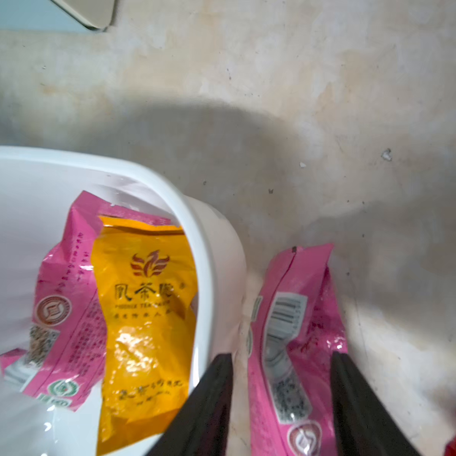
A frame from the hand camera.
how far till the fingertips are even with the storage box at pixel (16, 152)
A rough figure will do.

51 mm

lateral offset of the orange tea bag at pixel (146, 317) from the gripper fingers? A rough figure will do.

left: 52 mm

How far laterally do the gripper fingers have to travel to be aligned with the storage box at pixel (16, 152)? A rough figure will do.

left: 112 mm

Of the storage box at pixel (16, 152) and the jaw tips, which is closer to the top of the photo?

the storage box at pixel (16, 152)

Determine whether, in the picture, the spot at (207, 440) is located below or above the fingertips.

below

